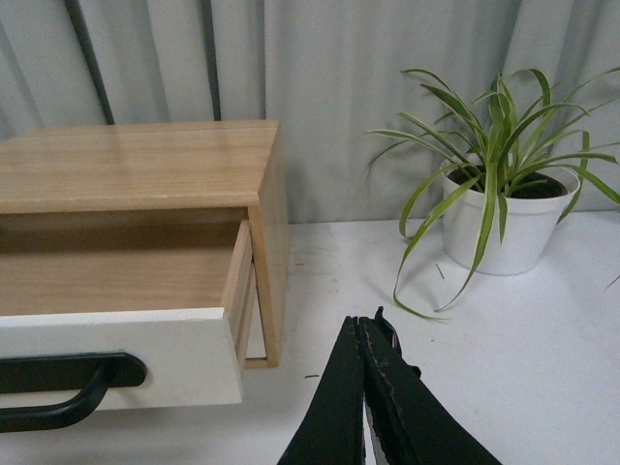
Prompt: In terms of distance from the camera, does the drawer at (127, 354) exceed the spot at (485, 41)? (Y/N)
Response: N

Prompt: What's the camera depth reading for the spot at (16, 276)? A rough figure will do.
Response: ~36 centimeters

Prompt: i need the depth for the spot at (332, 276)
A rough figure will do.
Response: ~57 centimeters

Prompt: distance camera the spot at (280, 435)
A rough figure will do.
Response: ~35 centimeters

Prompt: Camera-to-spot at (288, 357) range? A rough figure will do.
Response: ~43 centimeters

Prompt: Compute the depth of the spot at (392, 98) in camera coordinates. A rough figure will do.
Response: ~58 centimeters

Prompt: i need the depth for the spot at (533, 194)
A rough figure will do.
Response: ~54 centimeters

